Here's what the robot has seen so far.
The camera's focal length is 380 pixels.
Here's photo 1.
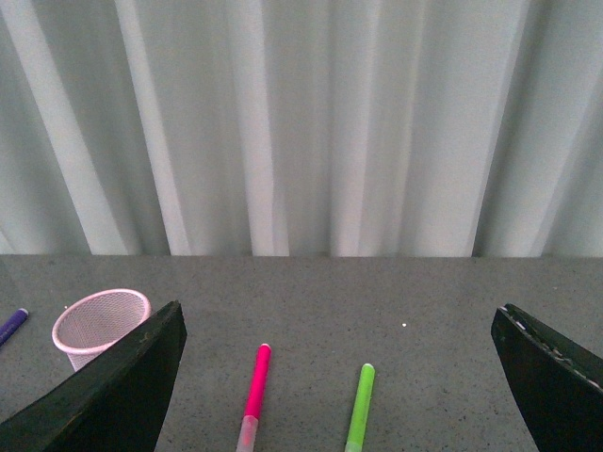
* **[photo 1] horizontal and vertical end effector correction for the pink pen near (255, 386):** 58 millimeters left, 279 millimeters down
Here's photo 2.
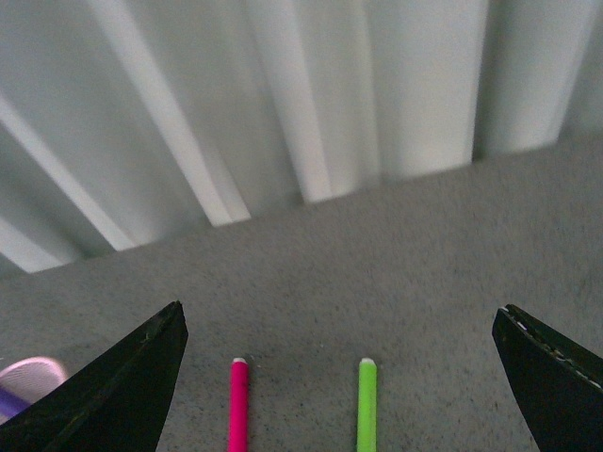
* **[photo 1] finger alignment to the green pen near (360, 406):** 52 millimeters right, 279 millimeters down
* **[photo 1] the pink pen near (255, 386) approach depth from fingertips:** 190 millimeters
